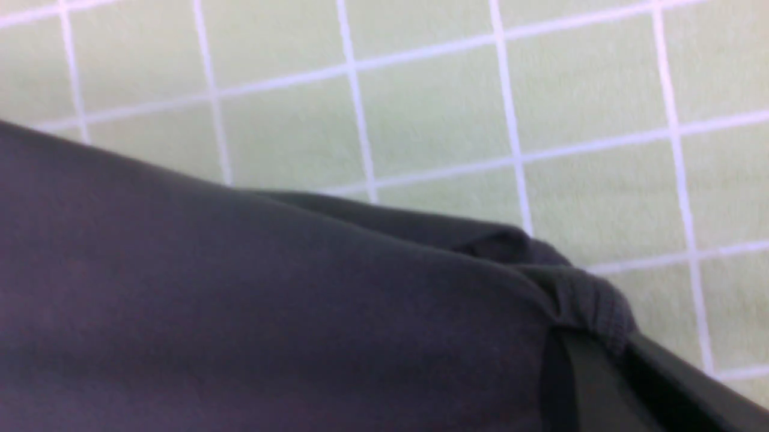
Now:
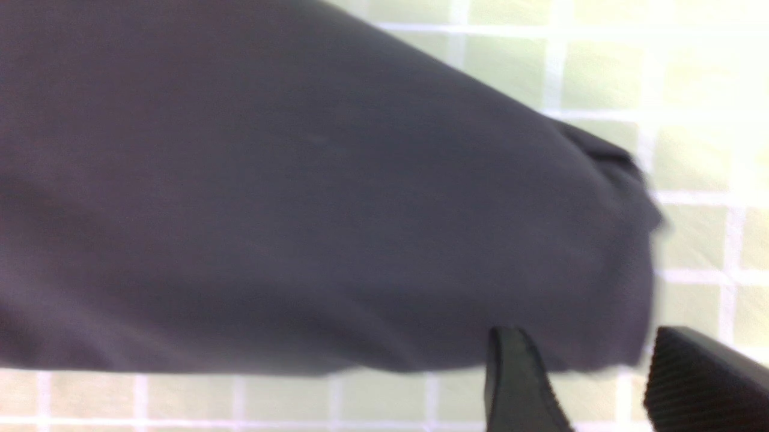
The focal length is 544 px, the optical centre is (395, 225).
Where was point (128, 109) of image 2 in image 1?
out of view
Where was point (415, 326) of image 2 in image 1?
out of view
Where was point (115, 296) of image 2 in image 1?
out of view
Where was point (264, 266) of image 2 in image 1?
out of view
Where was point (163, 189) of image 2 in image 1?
out of view
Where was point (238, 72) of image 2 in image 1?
out of view
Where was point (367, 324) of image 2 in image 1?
out of view
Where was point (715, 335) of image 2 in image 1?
out of view
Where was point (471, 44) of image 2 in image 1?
[228, 106]
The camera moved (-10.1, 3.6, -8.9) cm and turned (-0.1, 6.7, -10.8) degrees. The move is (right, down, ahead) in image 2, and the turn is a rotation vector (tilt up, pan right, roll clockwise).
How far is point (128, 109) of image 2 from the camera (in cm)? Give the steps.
Match in image 1: out of view, so can't triangulate
Estimated depth ~ 25.9 cm
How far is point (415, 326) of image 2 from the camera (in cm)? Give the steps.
Match in image 1: out of view, so can't triangulate
Estimated depth ~ 26.4 cm
